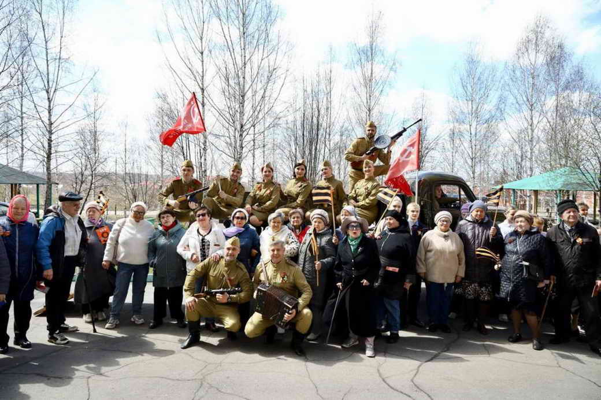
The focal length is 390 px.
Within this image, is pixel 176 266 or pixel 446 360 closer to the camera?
pixel 446 360

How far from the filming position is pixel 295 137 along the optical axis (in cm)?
1483

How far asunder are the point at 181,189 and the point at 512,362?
19.4 ft

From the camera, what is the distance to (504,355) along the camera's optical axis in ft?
15.8

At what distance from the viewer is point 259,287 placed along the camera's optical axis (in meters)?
4.70

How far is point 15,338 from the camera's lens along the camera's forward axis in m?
4.83

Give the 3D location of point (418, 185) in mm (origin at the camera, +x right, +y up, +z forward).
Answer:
(2496, 313, 8227)

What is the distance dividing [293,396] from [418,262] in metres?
2.87

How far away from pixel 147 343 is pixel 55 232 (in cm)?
184

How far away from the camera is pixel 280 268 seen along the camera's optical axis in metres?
4.95

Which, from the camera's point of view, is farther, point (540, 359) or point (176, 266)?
point (176, 266)

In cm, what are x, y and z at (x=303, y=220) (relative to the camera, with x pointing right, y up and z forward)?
(5, -33, 624)

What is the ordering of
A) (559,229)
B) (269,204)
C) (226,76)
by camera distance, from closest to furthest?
(559,229) → (269,204) → (226,76)

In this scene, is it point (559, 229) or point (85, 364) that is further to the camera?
point (559, 229)

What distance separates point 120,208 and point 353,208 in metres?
41.3

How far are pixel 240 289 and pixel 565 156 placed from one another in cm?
1895

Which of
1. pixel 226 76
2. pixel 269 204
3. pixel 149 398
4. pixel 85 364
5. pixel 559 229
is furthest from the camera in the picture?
pixel 226 76

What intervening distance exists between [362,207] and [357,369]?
3.22m

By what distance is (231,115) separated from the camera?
13.1 meters

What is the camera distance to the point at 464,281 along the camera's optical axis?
5738 mm

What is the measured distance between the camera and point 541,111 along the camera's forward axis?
2317cm

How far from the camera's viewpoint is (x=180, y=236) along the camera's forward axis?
5809mm

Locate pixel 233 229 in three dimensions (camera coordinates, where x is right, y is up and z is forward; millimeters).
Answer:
(-979, -436, 5684)
